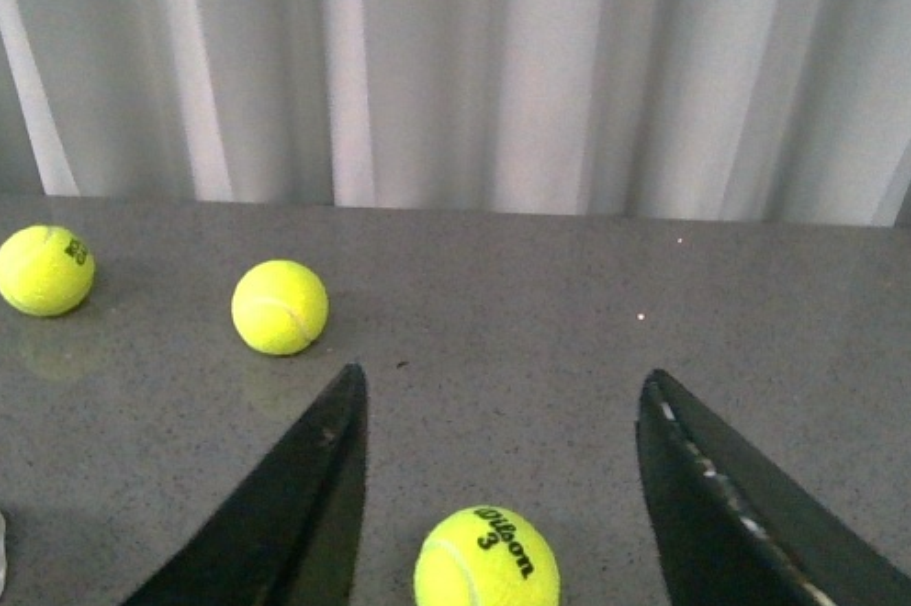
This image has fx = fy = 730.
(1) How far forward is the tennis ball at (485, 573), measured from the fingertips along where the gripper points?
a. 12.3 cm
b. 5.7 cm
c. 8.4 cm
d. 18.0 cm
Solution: a.
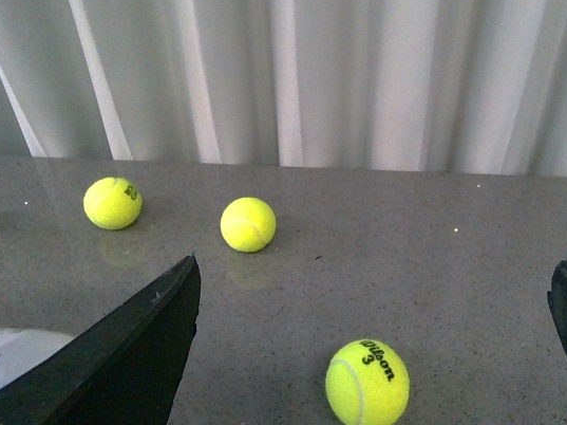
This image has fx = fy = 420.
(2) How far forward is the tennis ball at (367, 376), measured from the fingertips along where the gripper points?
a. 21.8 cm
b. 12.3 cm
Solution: b.
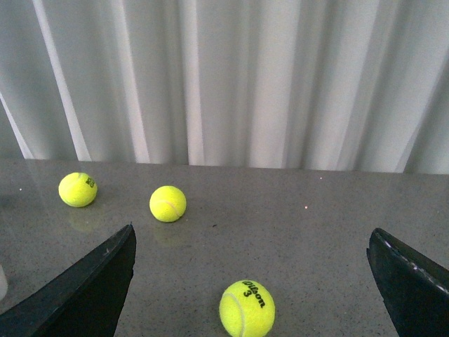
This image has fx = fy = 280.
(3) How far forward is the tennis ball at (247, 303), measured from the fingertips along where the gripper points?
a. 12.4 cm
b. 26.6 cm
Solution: a.
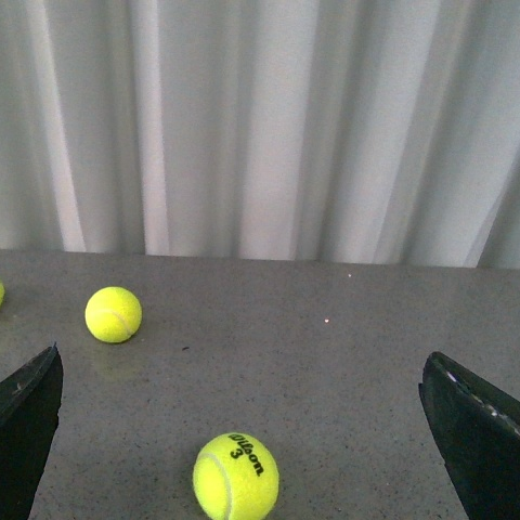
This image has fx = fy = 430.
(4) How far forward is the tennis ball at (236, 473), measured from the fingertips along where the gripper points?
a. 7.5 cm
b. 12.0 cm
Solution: b.
